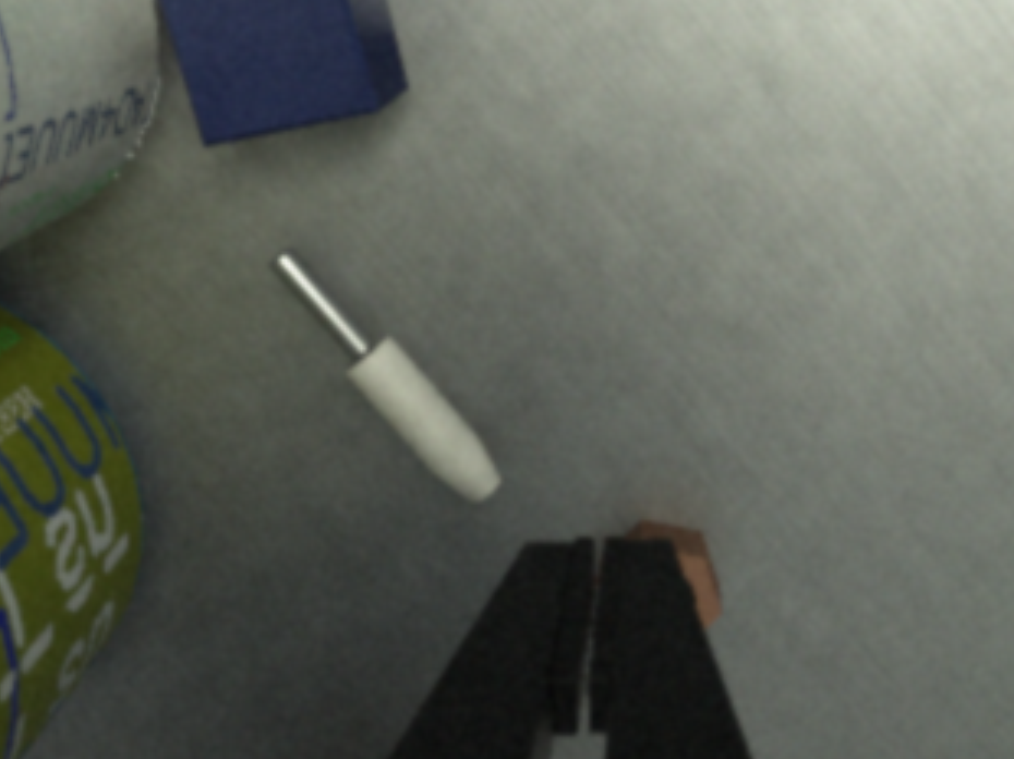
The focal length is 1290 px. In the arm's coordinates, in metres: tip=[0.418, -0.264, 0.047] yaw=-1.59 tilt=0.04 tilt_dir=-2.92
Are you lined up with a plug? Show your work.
Plug: at (397, 387)
Where the gripper would land: (612, 417)
Error right in the picture ≈ -0.029 m
Error up in the picture ≈ 0.008 m
Picture right, in the arm's axes = (cos(yaw), sin(yaw)) = (cos(-1.59), sin(-1.59)) = (-0.019, -1.000)
Picture up, in the arm's axes = (-sin(yaw), cos(yaw)) = (1.000, -0.019)
Move = error right × picture right + error up × picture up = -0.029 × (-0.019, -1.000) + 0.008 × (1.000, -0.019) = (0.009, 0.029) m
Target = tip + move = (0.418, -0.264) + (0.009, 0.029) = (0.427, -0.235) m
Length of the move = √(0.009² + 0.029²) = 0.030 m
Lined up (within 0.02 m)? 0.030 ≥ 0.02, so no
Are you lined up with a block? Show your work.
Block: at (282, 34)
Where the gripper would land: (612, 417)
Error right in the picture ≈ -0.035 m
Error up in the picture ≈ 0.058 m
Picture right, in the arm's axes = (cos(yaw), sin(yaw)) = (cos(-1.59), sin(-1.59)) = (-0.019, -1.000)
Picture up, in the arm's axes = (-sin(yaw), cos(yaw)) = (1.000, -0.019)
Move = error right × picture right + error up × picture up = -0.035 × (-0.019, -1.000) + 0.058 × (1.000, -0.019) = (0.059, 0.034) m
Target = tip + move = (0.418, -0.264) + (0.059, 0.034) = (0.477, -0.230) m
Length of the move = √(0.059² + 0.034²) = 0.068 m
Lined up (within 0.02 m)? 0.068 ≥ 0.02, so no
